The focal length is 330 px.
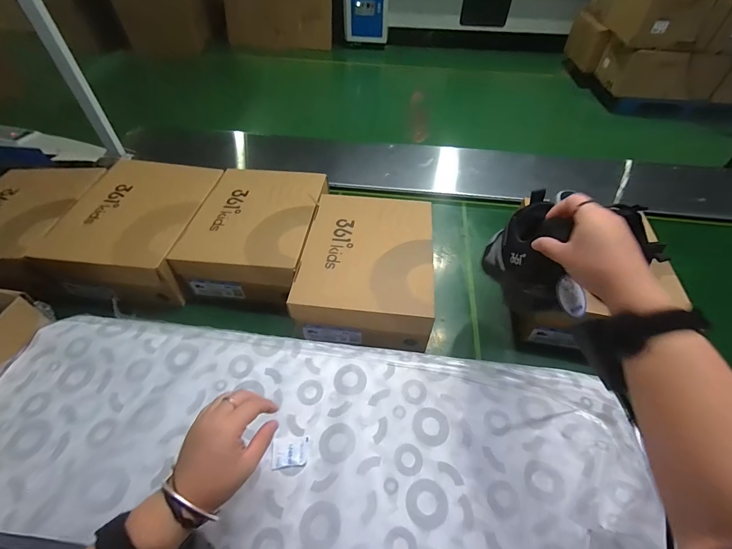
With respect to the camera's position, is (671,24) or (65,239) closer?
(65,239)

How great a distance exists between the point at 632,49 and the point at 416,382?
97.58 inches

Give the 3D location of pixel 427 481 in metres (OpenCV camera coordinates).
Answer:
(0.074, 0.251, 0.405)

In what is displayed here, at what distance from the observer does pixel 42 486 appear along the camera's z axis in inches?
14.89

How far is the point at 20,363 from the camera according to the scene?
0.473 metres

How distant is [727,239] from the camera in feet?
2.580

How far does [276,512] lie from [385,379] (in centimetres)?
20.6

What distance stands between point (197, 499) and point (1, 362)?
0.407 meters

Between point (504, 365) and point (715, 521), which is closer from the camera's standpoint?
point (715, 521)

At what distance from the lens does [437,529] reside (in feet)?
1.230

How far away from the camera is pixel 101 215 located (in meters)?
0.629

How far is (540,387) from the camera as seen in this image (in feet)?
1.604

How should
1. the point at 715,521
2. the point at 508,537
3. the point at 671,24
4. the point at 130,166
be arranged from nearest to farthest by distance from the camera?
1. the point at 715,521
2. the point at 508,537
3. the point at 130,166
4. the point at 671,24

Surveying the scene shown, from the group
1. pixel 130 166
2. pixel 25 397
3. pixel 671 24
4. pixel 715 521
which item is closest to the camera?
pixel 715 521

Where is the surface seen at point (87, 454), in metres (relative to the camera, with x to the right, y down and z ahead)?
(-0.337, 0.217, 0.404)

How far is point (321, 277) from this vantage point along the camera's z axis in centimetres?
56.7

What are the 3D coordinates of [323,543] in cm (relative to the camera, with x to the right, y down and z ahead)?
(-4.5, 28.5, 35.4)

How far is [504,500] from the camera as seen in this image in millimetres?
391

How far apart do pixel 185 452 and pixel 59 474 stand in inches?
8.77

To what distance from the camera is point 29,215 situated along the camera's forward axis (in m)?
0.612

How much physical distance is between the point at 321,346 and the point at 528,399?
312 mm

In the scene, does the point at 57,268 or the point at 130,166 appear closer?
the point at 57,268

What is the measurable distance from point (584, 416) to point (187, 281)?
682 mm
